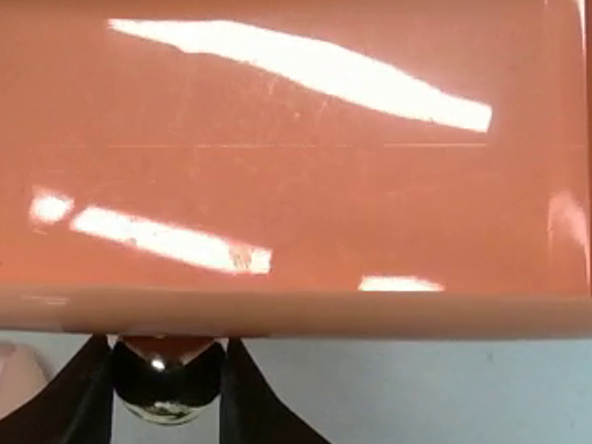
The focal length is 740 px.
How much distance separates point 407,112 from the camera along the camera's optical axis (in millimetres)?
169

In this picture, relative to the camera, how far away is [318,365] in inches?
13.51

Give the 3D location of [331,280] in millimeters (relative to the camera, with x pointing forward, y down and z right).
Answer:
(158, 13, 7)

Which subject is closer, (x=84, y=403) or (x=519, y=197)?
(x=84, y=403)

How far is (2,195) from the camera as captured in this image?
163mm

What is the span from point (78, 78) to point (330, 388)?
216 millimetres

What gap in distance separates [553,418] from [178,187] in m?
0.244

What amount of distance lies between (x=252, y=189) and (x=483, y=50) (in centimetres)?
5.9

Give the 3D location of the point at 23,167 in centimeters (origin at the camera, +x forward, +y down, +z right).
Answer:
(16.4, -1.3, -6.2)

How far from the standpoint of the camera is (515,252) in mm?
163

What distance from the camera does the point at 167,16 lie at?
0.558ft

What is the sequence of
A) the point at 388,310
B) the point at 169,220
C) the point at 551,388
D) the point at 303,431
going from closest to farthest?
the point at 303,431, the point at 388,310, the point at 169,220, the point at 551,388

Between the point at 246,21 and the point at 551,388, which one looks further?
the point at 551,388

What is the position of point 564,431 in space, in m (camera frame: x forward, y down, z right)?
(0.339, 0.093, 0.118)

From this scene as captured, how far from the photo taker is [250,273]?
0.158 metres

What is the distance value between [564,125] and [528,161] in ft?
0.036

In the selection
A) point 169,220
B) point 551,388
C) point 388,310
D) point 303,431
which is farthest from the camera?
point 551,388

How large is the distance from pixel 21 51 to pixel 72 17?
14 mm

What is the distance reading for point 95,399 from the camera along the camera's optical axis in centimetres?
11.0

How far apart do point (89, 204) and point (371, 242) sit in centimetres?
6.3

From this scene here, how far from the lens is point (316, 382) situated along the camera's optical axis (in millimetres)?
342

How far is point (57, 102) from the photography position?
0.543ft

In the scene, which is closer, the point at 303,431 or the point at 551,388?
the point at 303,431
